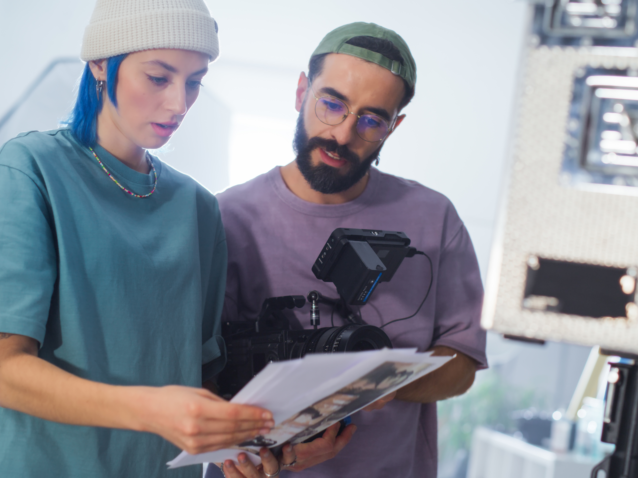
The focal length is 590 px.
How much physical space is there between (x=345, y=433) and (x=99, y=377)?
1.29ft

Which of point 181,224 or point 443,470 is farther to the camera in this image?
point 443,470

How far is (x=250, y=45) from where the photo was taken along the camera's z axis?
2.95 metres

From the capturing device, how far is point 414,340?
111cm

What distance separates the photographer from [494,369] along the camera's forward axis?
3.07 metres

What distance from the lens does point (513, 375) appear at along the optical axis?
10.0ft

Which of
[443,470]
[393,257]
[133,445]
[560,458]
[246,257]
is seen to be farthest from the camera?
[443,470]

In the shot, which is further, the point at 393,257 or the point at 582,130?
the point at 393,257

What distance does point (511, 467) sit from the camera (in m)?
2.58

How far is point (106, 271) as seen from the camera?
2.56 feet

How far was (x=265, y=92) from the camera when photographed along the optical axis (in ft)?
9.62

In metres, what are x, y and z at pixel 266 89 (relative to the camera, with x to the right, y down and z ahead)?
(-0.26, -0.75, 2.93)

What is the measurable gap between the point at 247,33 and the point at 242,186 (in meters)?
1.99

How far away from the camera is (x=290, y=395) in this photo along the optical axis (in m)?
0.59

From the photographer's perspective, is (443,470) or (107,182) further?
(443,470)

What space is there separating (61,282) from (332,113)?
1.95ft

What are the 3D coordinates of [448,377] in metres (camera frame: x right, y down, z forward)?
(0.25, 0.26, 1.11)

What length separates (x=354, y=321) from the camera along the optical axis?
1054 millimetres

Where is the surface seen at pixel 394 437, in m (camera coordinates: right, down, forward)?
(0.14, 0.37, 1.09)

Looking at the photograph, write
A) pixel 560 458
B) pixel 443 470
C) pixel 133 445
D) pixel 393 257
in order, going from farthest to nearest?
pixel 443 470, pixel 560 458, pixel 393 257, pixel 133 445

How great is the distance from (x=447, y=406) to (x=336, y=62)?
230 centimetres

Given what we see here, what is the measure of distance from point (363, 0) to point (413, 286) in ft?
7.32

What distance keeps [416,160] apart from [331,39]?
184 cm
